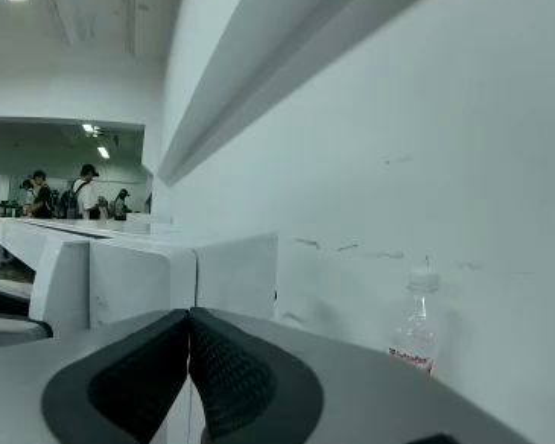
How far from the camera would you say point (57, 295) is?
112 millimetres.
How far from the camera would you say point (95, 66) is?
1785 millimetres.
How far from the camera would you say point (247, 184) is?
730 millimetres.
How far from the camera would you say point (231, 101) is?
818 millimetres.
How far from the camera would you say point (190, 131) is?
1091 millimetres.
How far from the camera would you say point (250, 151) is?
714 millimetres.
